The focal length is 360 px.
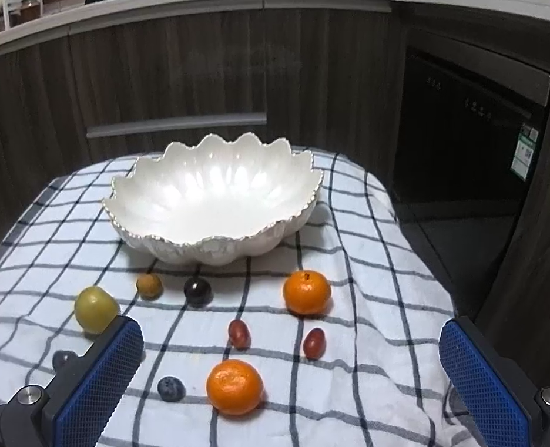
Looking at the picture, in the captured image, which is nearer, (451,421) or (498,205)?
(451,421)

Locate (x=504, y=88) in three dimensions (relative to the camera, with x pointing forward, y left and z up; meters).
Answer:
(0.485, -0.382, 0.224)

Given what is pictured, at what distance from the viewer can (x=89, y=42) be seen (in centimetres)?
86.2

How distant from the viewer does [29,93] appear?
924 mm

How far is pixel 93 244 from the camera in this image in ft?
1.482

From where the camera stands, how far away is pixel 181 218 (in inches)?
19.35

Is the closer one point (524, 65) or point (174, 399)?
point (174, 399)

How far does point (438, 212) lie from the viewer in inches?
32.05

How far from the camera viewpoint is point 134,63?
36.05 inches

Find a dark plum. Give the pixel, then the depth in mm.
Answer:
(197, 291), 357 mm

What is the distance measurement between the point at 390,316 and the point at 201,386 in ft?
0.610

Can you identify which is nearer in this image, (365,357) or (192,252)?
(365,357)

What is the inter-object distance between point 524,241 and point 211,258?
1.547 feet

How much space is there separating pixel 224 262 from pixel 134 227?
14.8 centimetres

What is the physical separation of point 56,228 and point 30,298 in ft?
0.485

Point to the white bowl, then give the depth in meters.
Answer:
(213, 197), 0.536 meters

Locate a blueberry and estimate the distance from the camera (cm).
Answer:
(170, 389), 26.5 cm

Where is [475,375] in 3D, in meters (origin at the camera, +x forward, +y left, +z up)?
(0.079, -0.052, -0.041)

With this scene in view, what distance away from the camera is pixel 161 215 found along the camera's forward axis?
19.49 inches

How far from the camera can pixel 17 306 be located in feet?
1.134
